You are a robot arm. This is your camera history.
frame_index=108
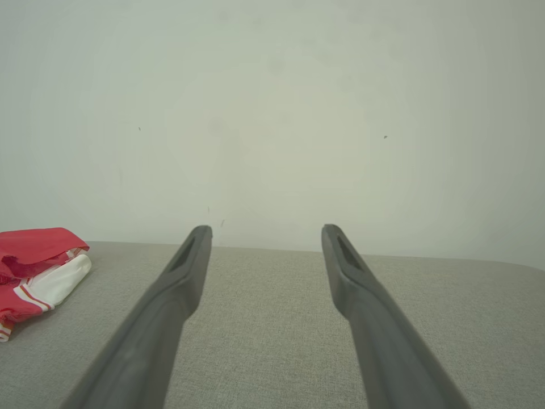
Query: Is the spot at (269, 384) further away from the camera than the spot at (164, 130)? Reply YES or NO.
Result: NO
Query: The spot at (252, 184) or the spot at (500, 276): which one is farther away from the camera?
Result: My answer is the spot at (252, 184).
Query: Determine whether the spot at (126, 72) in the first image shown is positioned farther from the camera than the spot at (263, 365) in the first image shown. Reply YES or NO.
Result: YES
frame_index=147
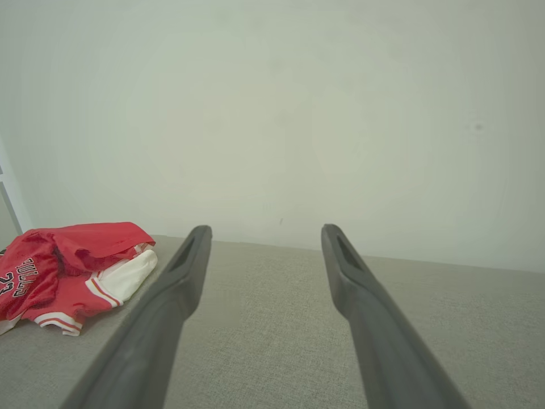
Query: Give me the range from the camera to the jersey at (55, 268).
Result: About 41.0 cm.
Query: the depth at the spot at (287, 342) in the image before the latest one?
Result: I'd estimate 27.9 cm.
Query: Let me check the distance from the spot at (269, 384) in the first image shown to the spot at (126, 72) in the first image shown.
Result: ~68.4 cm
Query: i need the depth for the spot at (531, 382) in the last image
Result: The camera is 20.2 cm from the spot at (531, 382) in the last image.
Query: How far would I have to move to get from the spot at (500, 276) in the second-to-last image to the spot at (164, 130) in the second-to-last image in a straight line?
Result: 67.8 cm
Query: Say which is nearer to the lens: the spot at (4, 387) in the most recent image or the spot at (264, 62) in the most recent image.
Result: Closer: the spot at (4, 387) in the most recent image
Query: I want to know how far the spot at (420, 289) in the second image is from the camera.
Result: It's 33.4 cm away.
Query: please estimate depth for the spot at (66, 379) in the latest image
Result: About 27.3 cm.
